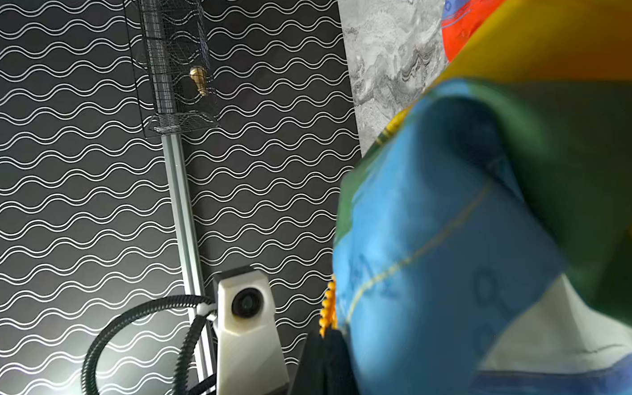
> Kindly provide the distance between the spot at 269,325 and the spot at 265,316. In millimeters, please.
Around 6 mm.
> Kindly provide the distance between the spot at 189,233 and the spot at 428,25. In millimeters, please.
Around 550 mm.
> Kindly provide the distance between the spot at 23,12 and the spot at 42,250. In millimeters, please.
Around 451 mm.
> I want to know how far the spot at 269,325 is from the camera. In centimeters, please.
Around 21.0 cm.
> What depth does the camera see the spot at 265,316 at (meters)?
Around 0.210 m.
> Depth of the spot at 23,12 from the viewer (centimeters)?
Around 59.8 cm.
